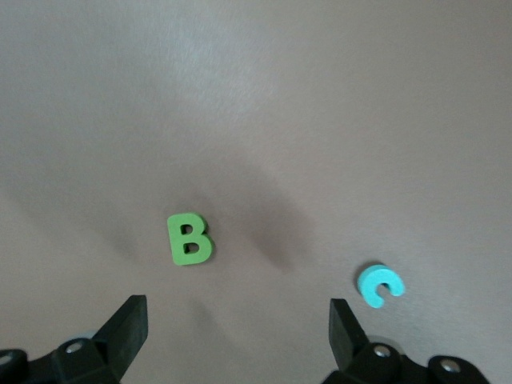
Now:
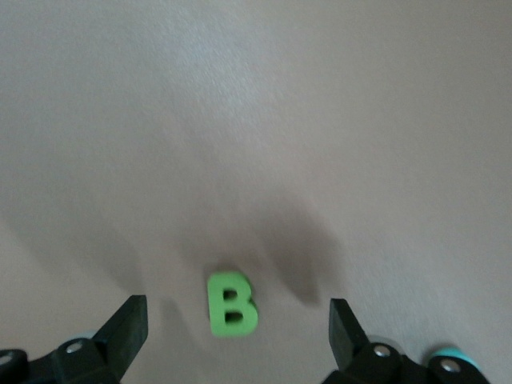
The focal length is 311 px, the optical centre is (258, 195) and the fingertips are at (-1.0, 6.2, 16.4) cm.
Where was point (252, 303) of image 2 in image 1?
[206, 236]
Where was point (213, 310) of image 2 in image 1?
[173, 242]
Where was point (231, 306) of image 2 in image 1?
[188, 239]
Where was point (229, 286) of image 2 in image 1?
[186, 223]
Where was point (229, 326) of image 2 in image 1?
[187, 255]
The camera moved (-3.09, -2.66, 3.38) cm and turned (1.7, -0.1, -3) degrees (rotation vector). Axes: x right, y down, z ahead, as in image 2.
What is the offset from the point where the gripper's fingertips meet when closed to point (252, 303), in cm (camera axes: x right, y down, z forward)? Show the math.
Same point in image 1: (206, 236)
Lens distortion: small
With the camera's turn undone = (206, 236) rotated by (-1.7, 0.1, 3) degrees = (204, 243)
Parallax in y = 243 − 303 = -60 px
Pixels from centre = 243 − 195 = 48 px
Depth = (focal length × move down − pixels from centre × move ahead) ÷ parallax = (311 × (-2.66) − 48 × 3.38) ÷ (-60) = (-827.26 − 162.24) ÷ (-60) = -989.5 ÷ (-60) = 16.5 cm
Right of the camera = (x − centre x) × depth ÷ focal length = (252 − 258) × 16.5 ÷ 311 = -0.3 cm
Down from the camera = (y − centre y) × depth ÷ focal length = (303 − 195) × 16.5 ÷ 311 = 5.7 cm
From the fingertips = (right, down, depth) − fingertips = (-0.3, 5.7, 16.5) − (-1.0, 6.2, 16.4) = (0.7, -0.5, 0.1) cm
Would the fingertips close on that exact spot? yes
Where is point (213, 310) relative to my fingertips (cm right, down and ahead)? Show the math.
Same point in image 1: (173, 242)
Lens distortion: small
With the camera's turn undone = (173, 242) rotated by (-1.7, 0.1, 3) degrees = (171, 247)
Parallax in y = 247 − 310 = -63 px
Pixels from centre = 247 − 195 = 52 px
Depth = (focal length × move down − pixels from centre × move ahead) ÷ parallax = (311 × (-2.66) − 52 × 3.38) ÷ (-63) = (-827.26 − 175.76) ÷ (-63) = -1003.02 ÷ (-63) = 15.9 cm
Right of the camera = (x − centre x) × depth ÷ focal length = (213 − 258) × 15.9 ÷ 311 = -2.3 cm
Down from the camera = (y − centre y) × depth ÷ focal length = (310 − 195) × 15.9 ÷ 311 = 5.9 cm
From the fingertips = (right, down, depth) − fingertips = (-2.3, 5.9, 15.9) − (-1.0, 6.2, 16.4) = (-1.3, -0.3, -0.5) cm
Would the fingertips close on that exact spot? yes
